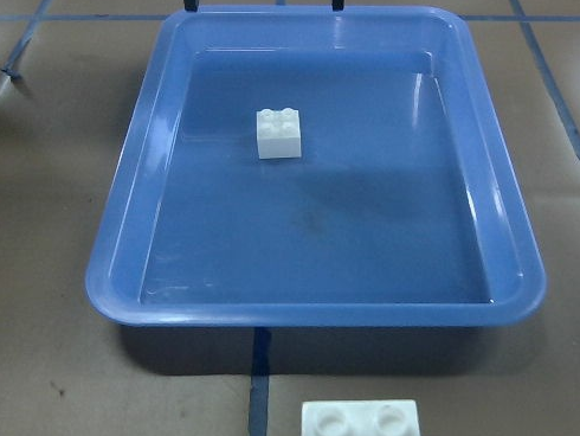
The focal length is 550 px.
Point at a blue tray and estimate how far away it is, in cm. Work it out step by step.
Location: (394, 225)
Edge pixels: (118, 165), (510, 165)
Span in the image = 510 - 118 = 392 px
Physical span ~ 26.2 cm
Depth = focal length * physical span / span in the image = 550 * 26.2 / 392 = 36.8 cm
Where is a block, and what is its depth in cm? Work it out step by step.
Location: (278, 130)
Edge pixels: (277, 111), (279, 158)
Span in the image = sqrt((279 - 277)**2 + (158 - 111)**2) = 47 px
Physical span ~ 3.6 cm
Depth = focal length * physical span / span in the image = 550 * 3.6 / 47 = 42.1 cm
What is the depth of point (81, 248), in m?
0.366
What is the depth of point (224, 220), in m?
0.378
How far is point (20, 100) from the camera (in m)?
0.461
